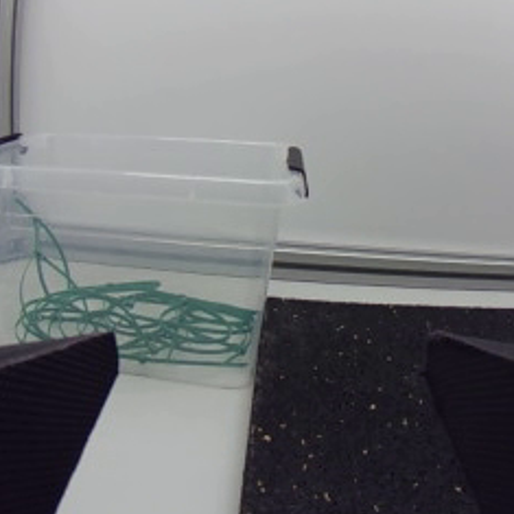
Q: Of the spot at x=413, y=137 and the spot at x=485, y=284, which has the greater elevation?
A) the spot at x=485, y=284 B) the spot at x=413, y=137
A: B) the spot at x=413, y=137
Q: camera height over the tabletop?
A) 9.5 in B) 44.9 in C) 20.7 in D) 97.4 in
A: A) 9.5 in
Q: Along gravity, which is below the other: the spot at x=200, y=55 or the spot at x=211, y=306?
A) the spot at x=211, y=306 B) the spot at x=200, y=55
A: A) the spot at x=211, y=306
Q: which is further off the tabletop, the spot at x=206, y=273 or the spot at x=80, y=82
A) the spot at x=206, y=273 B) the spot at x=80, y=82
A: B) the spot at x=80, y=82
